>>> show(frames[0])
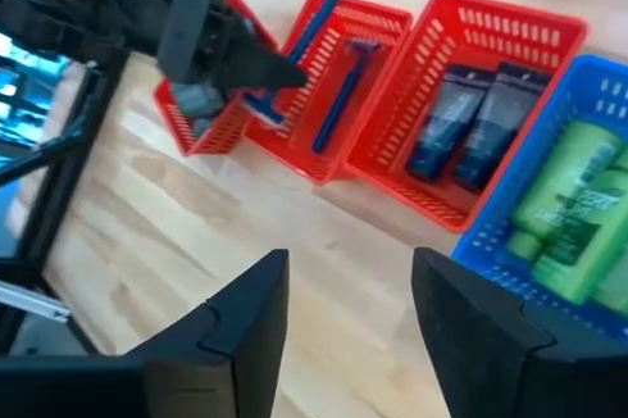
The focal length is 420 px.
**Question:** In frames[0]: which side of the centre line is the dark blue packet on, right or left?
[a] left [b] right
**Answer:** b

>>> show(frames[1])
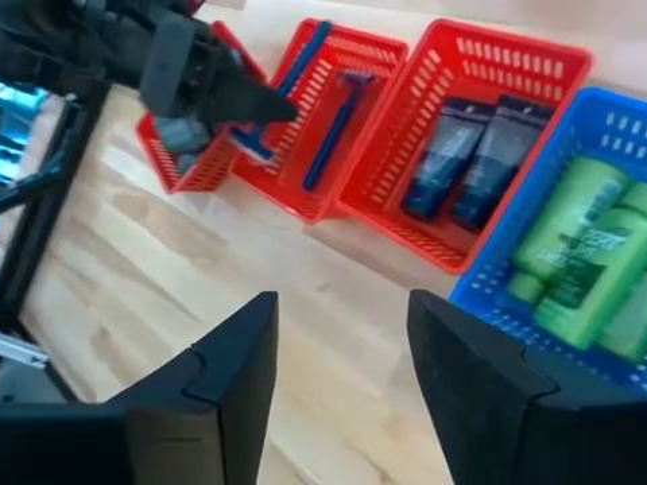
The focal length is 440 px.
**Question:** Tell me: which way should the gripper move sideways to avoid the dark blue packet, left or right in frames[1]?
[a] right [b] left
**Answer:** b

